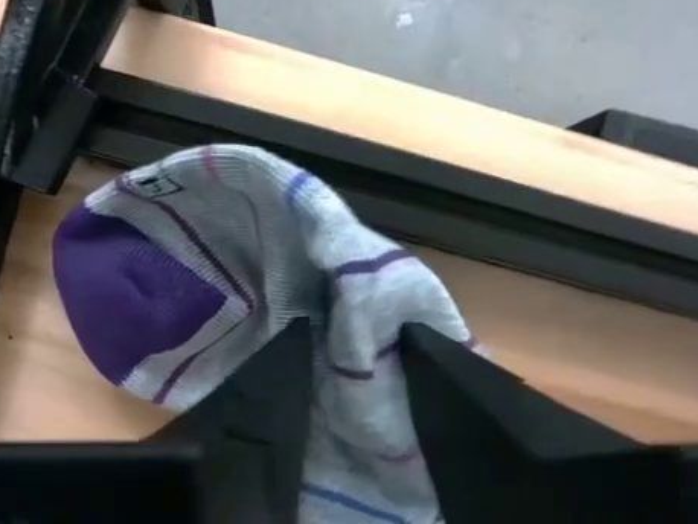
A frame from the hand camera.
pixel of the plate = Not visible
hand-frame displacement to the bunched fold about mid-length located at (358, 386) = Left by 0.0in, down by 0.3in and back by 0.3in
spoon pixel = Spoon not visible
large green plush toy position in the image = Not in frame
